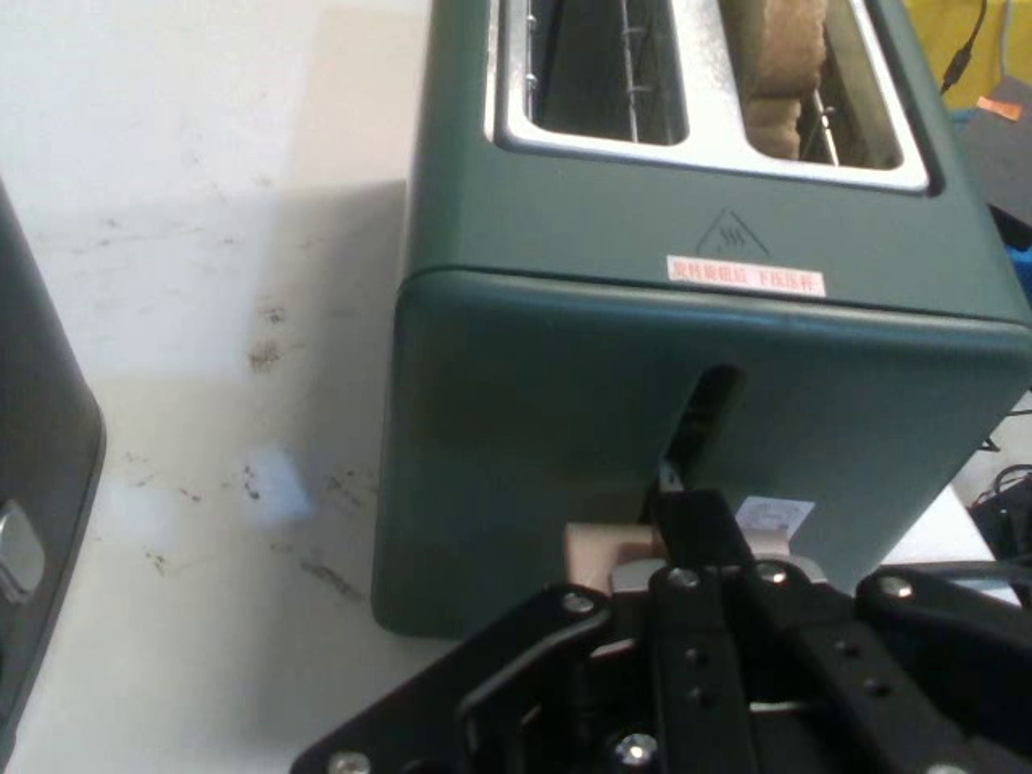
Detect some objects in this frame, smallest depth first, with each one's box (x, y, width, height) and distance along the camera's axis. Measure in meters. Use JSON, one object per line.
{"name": "green toaster", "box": [372, 0, 660, 635], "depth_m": 0.175}
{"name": "black cable", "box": [940, 0, 48, 95], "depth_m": 1.102}

